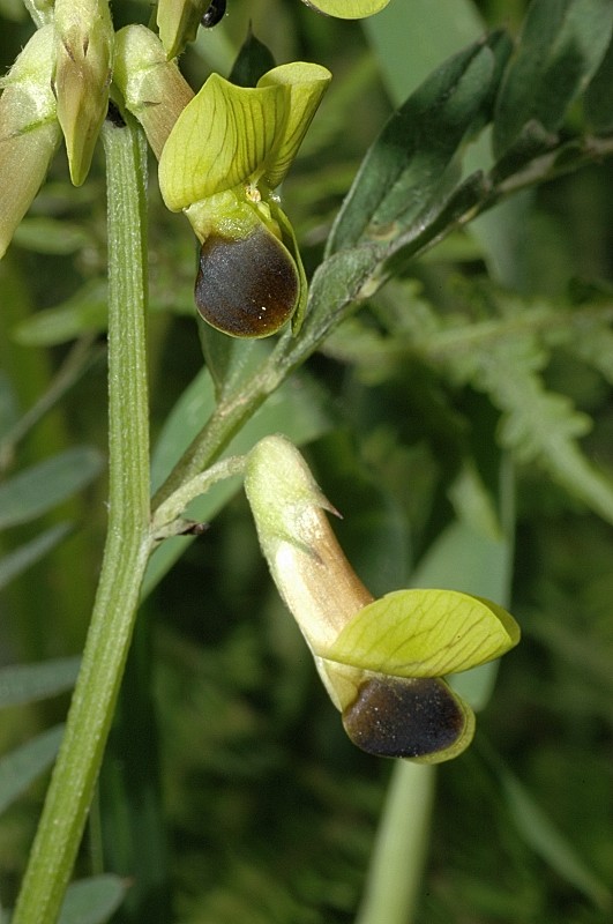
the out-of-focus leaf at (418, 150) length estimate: 17 mm
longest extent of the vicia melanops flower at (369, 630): 21 mm
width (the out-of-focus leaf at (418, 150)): 6 mm
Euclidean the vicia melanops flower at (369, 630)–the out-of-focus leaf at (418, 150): 35 mm
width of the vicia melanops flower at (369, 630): 9 mm
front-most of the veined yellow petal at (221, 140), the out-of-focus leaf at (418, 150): the veined yellow petal
